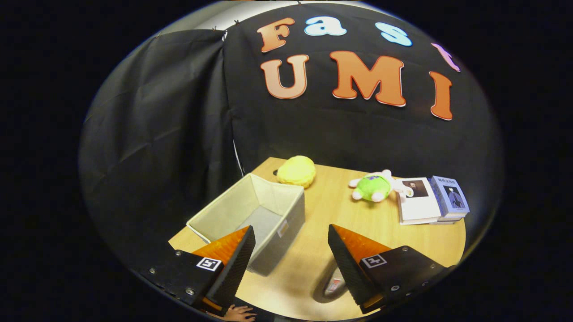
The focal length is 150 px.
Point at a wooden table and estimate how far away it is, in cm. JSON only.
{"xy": [322, 218], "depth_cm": 45.6}
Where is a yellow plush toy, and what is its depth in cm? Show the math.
Location: (296, 171)
Edges: (279, 167), (315, 174)
Size in the image = √((315 - 279)² + (174 - 167)²) = 37 px
Physical size ≈ 14.8 cm
Depth = focal length · physical size / size in the image = 150 · 14.8 / 37 = 60.0 cm
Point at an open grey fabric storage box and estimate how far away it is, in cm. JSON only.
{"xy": [250, 210], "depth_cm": 46.5}
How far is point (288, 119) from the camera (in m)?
0.814
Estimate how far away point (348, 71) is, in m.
0.515
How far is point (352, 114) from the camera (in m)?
0.627
